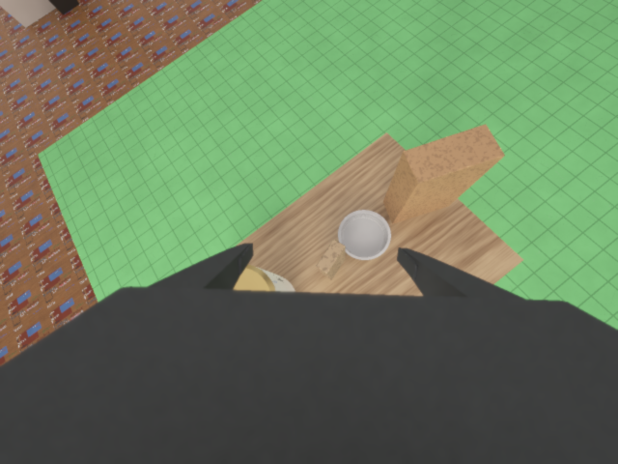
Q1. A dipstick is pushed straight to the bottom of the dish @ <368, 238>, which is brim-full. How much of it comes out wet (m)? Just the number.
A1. 0.015

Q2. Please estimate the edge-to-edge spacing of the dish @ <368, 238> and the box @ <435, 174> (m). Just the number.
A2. 0.011

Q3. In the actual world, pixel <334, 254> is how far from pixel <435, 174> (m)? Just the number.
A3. 0.116

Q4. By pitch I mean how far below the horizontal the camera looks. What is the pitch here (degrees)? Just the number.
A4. 73

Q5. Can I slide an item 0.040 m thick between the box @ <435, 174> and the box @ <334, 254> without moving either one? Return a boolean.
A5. true

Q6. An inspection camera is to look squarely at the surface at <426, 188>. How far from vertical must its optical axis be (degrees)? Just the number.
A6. 90

